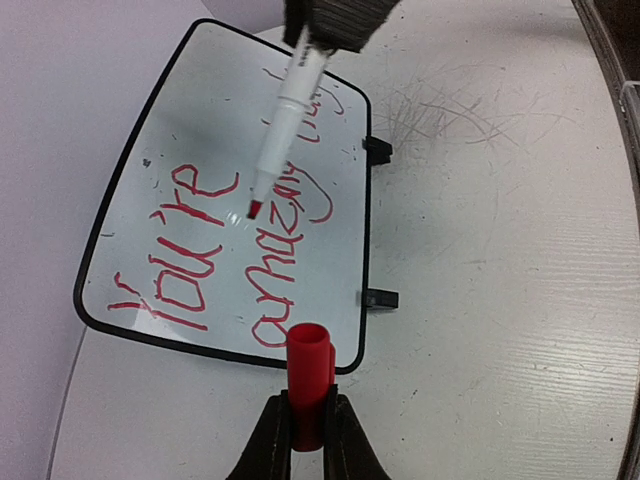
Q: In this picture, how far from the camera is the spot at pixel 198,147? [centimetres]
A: 24.2
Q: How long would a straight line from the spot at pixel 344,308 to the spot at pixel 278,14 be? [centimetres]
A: 66.8
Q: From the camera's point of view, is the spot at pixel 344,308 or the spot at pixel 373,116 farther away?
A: spot at pixel 373,116
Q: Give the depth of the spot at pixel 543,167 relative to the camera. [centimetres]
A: 26.8
